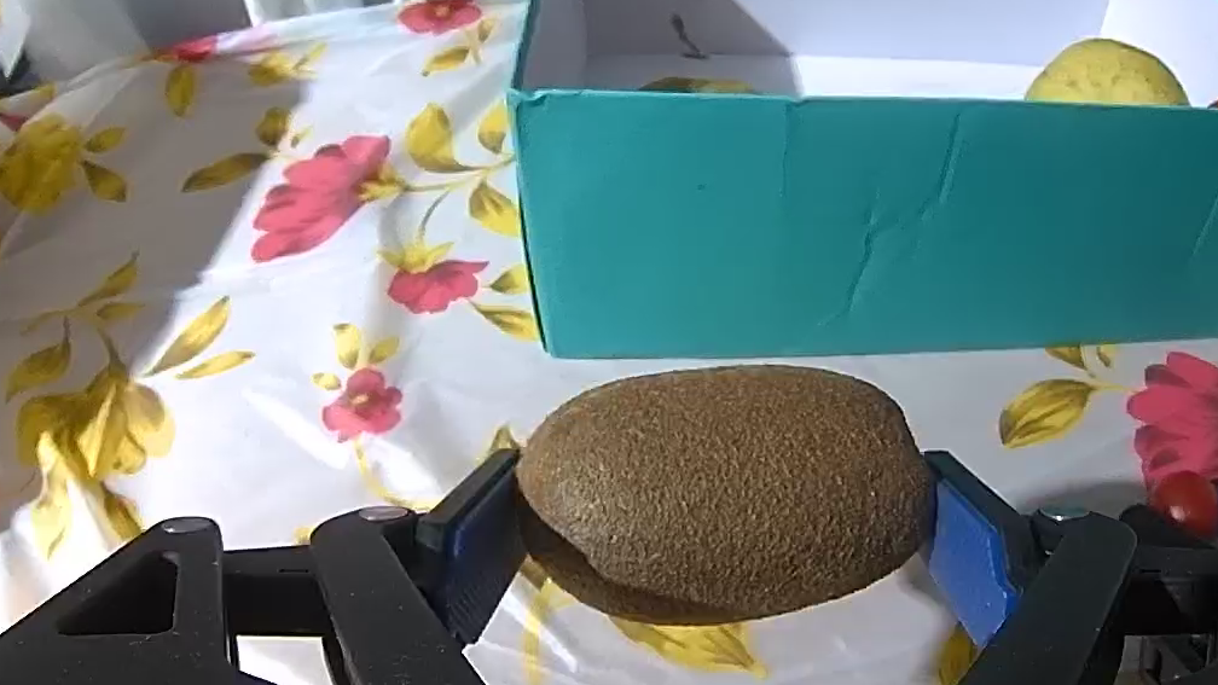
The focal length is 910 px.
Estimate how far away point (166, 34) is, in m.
0.453
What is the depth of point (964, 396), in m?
0.306
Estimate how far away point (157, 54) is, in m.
0.441
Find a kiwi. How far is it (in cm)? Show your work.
Pixel: (724, 489)
Endpoints: (521, 514), (933, 477)
Apparent size = √((933 - 521)² + (514 - 477)²) = 414 px
Actual size ≈ 5.9 cm
Depth = focal length × actual size / apparent size = 910 × 5.9 / 414 = 13.0 cm
